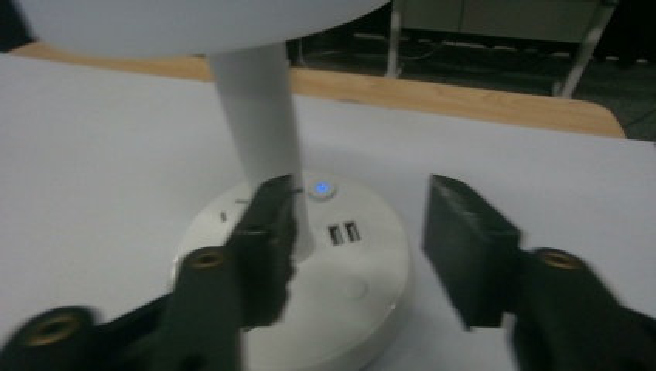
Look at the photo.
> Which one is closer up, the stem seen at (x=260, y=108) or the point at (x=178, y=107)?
The stem seen at (x=260, y=108)
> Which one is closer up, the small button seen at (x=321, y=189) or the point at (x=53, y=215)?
The small button seen at (x=321, y=189)
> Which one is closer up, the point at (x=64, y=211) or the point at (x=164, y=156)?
The point at (x=64, y=211)
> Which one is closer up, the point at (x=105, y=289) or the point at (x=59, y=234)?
The point at (x=105, y=289)
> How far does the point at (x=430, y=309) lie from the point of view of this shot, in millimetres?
171 millimetres
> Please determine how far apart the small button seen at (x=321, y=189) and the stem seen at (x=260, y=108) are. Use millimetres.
94 millimetres
